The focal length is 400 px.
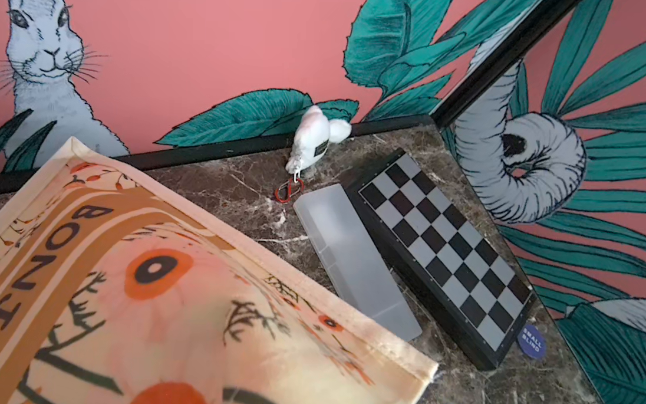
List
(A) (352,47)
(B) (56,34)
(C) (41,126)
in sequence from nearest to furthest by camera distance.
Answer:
1. (B) (56,34)
2. (C) (41,126)
3. (A) (352,47)

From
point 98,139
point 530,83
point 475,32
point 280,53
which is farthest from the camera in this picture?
point 530,83

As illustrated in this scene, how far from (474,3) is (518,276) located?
1.174 ft

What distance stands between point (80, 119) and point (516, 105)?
0.671 m

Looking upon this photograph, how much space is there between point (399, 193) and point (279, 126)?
197 mm

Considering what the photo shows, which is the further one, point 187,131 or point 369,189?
point 369,189

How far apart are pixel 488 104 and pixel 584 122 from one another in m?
0.144

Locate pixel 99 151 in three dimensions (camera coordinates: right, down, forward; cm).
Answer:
(-27.6, -6.0, 45.3)

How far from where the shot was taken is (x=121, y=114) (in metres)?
0.431

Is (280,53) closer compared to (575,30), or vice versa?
(280,53)

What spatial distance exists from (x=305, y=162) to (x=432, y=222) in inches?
7.81

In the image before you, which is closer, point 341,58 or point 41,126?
point 41,126

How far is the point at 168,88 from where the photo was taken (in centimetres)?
44.1

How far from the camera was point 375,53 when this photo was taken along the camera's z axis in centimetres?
59.7

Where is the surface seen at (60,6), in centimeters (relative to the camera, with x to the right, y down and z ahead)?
(-21.9, -15.4, 31.1)

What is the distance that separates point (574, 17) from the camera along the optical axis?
2.239 feet

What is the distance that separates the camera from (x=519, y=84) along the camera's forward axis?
2.452ft

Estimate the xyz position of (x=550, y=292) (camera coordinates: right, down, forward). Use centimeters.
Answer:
(36.6, 14.8, 74.8)

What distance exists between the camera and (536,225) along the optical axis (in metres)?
0.753

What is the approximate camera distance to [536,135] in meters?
0.738

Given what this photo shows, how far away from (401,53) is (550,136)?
0.276 m

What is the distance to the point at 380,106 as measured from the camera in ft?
2.364

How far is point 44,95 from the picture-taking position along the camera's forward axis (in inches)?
14.10
